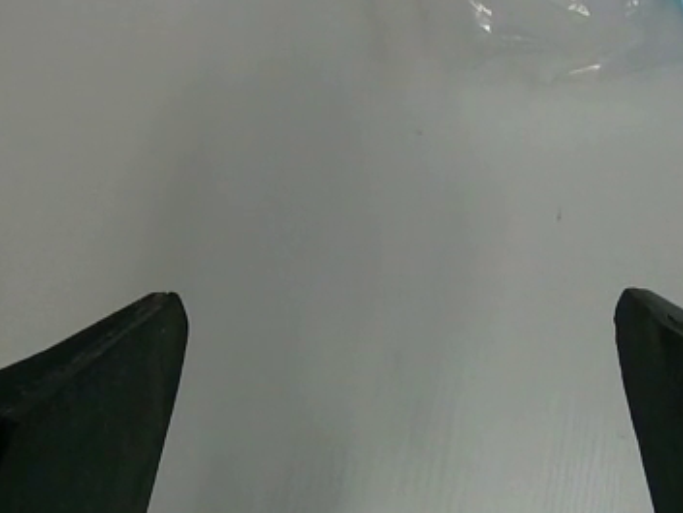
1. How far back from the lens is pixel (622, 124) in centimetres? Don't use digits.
Forty centimetres.
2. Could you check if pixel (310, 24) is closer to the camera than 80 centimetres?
Yep.
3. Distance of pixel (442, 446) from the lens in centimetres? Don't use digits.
Thirty-seven centimetres.
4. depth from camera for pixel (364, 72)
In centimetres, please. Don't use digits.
Forty centimetres.
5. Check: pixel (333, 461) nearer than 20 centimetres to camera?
Nope.
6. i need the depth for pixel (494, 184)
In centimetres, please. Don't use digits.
Thirty-nine centimetres.
